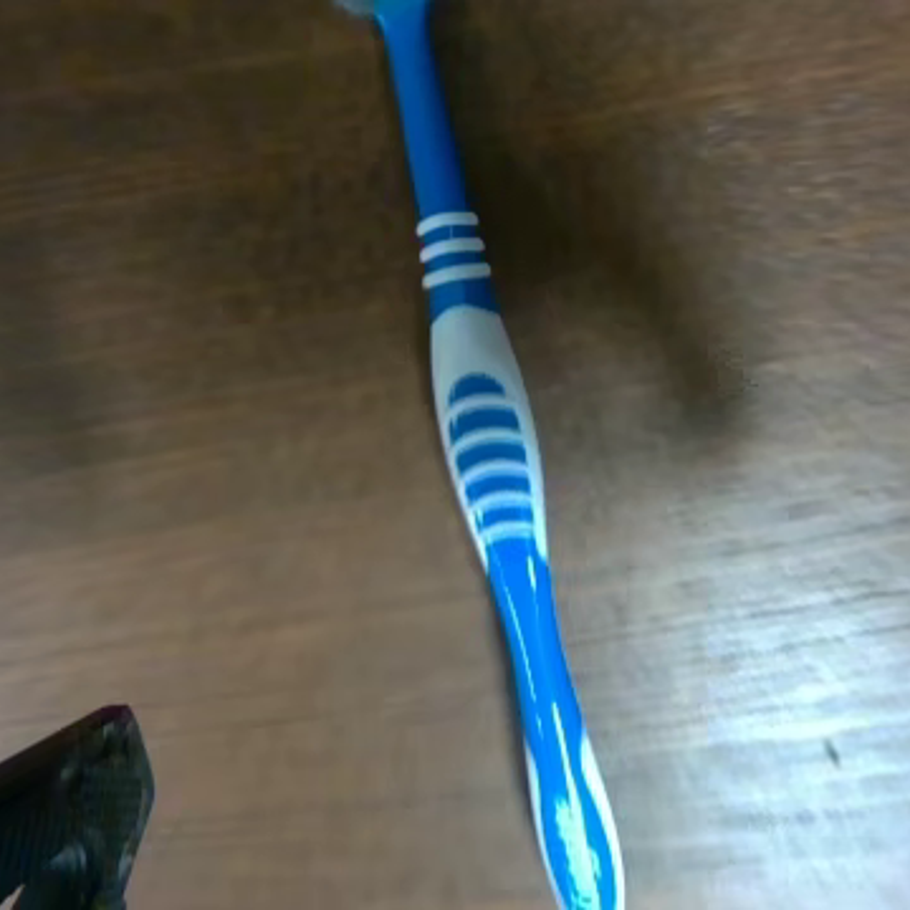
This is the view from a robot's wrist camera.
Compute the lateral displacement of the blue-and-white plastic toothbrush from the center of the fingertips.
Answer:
left 0.7 centimetres
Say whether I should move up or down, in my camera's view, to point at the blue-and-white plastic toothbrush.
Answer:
up
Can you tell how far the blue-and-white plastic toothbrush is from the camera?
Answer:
12.3 centimetres
